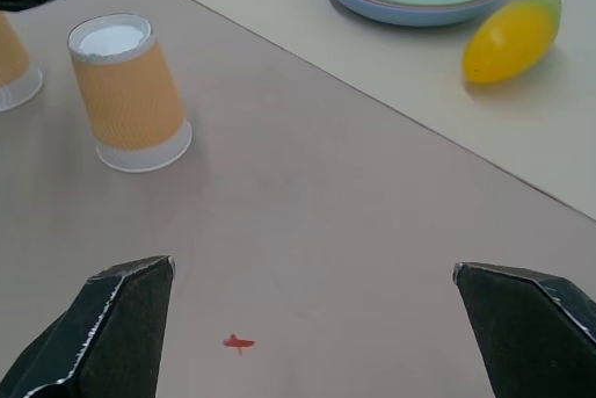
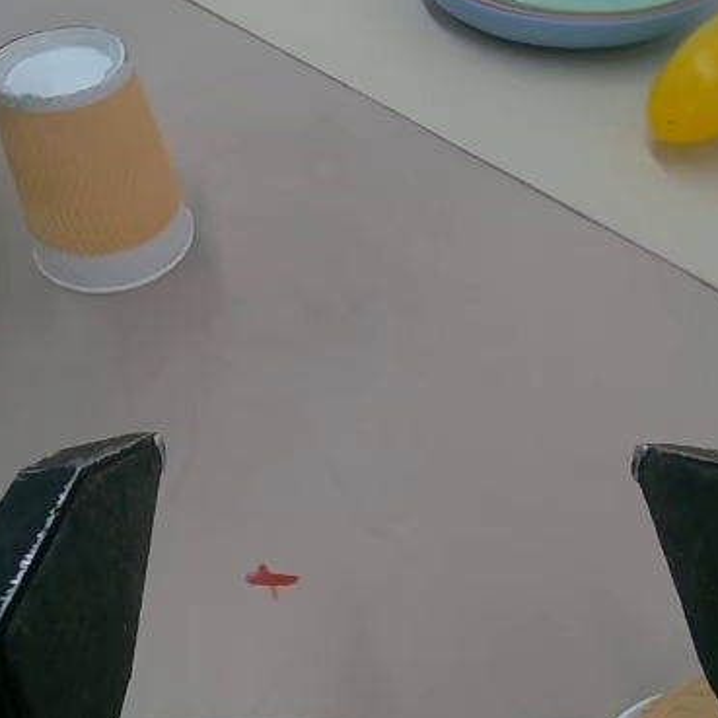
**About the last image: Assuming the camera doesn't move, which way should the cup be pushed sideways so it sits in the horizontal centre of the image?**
right

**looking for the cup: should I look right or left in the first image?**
left

